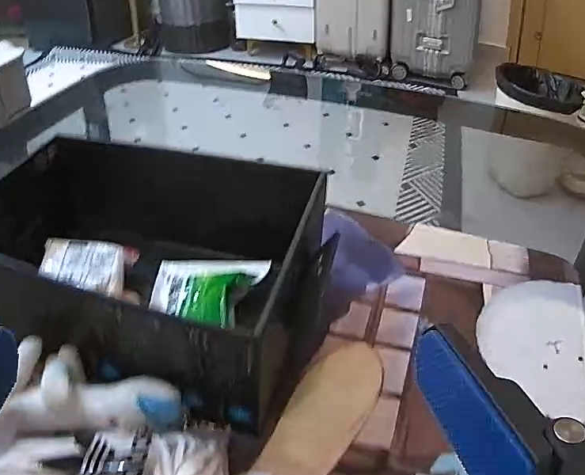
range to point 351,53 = 73.9 inches
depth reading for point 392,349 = 10.1 inches
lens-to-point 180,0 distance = 75.2 inches
